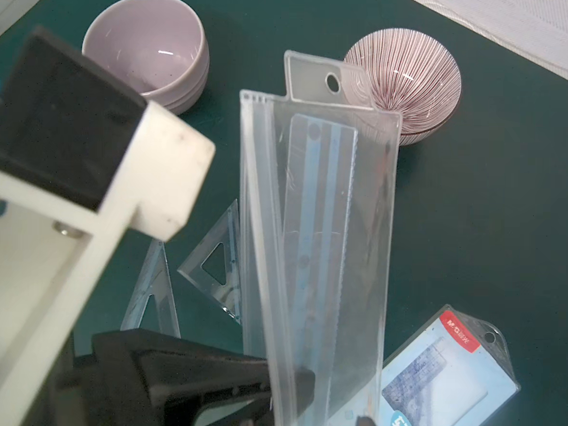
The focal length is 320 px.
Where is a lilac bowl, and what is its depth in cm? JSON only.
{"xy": [146, 36], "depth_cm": 33.5}
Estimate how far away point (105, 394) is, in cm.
8.4
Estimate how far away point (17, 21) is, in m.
0.403
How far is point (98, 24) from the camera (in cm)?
30.8
